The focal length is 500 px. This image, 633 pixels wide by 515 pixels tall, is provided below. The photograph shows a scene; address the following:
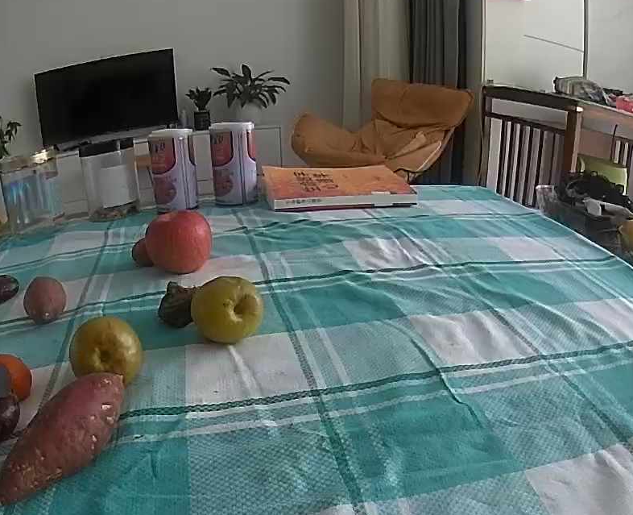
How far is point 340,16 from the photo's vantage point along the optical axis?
2958 millimetres

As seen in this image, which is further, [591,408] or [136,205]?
[136,205]

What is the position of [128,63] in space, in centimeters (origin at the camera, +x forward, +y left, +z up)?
(272.4, 108.8, 124.5)

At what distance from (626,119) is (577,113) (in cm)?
28.9

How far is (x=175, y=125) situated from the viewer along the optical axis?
9.619 feet

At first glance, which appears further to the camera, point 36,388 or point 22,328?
point 22,328

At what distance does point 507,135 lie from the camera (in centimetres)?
232.9

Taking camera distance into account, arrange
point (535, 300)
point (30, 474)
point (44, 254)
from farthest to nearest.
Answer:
point (44, 254)
point (535, 300)
point (30, 474)

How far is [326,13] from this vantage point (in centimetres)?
293.7

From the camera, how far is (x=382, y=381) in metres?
0.304

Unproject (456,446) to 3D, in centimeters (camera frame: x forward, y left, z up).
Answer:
(24.6, -7.7, -9.8)

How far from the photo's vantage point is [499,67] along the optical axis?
7.963ft

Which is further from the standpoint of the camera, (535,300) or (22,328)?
(535,300)

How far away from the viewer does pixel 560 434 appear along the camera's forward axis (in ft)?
0.834

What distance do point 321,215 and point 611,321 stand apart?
387mm

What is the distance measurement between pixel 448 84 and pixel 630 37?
141.9 centimetres

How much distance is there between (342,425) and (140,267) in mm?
326

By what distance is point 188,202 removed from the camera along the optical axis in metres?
0.702

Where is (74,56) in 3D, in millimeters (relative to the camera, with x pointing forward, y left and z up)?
(2633, 1415, 1333)

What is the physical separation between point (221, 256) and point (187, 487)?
32.0 cm

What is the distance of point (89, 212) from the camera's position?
694 mm

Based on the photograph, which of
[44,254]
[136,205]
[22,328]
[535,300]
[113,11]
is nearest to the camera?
[22,328]

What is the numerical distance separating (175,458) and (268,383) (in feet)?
0.280
